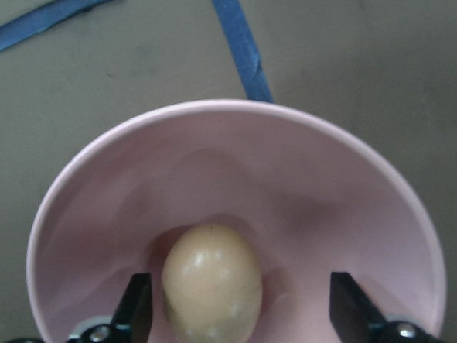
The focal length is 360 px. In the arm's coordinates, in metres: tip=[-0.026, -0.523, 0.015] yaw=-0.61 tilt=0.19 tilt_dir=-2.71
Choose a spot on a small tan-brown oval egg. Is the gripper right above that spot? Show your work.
Small tan-brown oval egg: at (213, 286)
Spot straight below the gripper: (239, 286)
Gap right in the image ≈ -0.010 m
Gap up in the image ≈ 0.018 m
Image right, in the arm's axes = (cos(yaw), sin(yaw)) = (cos(-0.61), sin(-0.61)) = (0.820, -0.573)
Image up, in the arm's axes = (-sin(yaw), cos(yaw)) = (0.573, 0.820)
Move = gap right · image right + gap up · image up = -0.010 · (0.820, -0.573) + 0.018 · (0.573, 0.820) = (0.002, 0.020) m
Goal = tip + move = (-0.026, -0.523) + (0.002, 0.020) = (-0.024, -0.503) m
Length of the move = √(0.002² + 0.020²) = 0.02010 m
Lined up (within 0.02 m)? 0.02010 ≥ 0.02, so no
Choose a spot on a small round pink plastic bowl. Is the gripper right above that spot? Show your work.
Small round pink plastic bowl: at (313, 188)
Spot straight below the gripper: (239, 286)
Gap right in the image ≈ 0.029 m
Gap up in the image ≈ 0.049 m
Image right, in the arm's axes = (cos(yaw), sin(yaw)) = (cos(-0.61), sin(-0.61)) = (0.820, -0.573)
Image up, in the arm's axes = (-sin(yaw), cos(yaw)) = (0.573, 0.820)
Move = gap right · image right + gap up · image up = 0.029 · (0.820, -0.573) + 0.049 · (0.573, 0.820) = (0.052, 0.024) m
Goal = tip + move = (-0.026, -0.523) + (0.052, 0.024) = (0.026, -0.499) m
Length of the move = √(0.052² + 0.024²) = 0.057 m
Lined up (within 0.02 m)? 0.057 ≥ 0.02, so no
